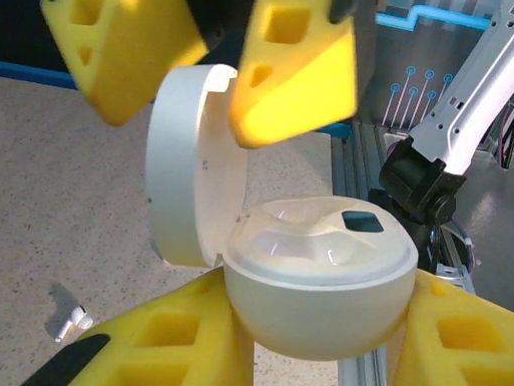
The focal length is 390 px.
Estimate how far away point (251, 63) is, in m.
0.09
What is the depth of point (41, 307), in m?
0.37
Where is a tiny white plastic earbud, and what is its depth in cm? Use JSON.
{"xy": [79, 318], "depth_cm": 35.5}
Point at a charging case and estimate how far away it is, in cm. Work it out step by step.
Position in the image: (320, 269)
Opposite edges: (151, 121), (388, 336)
Apparent size = sqrt((388 - 151)**2 + (336 - 121)**2) = 320 px
Physical size ~ 6.3 cm
Depth = focal length * physical size / apparent size = 390 * 6.3 / 320 = 7.7 cm
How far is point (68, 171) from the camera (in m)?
0.52
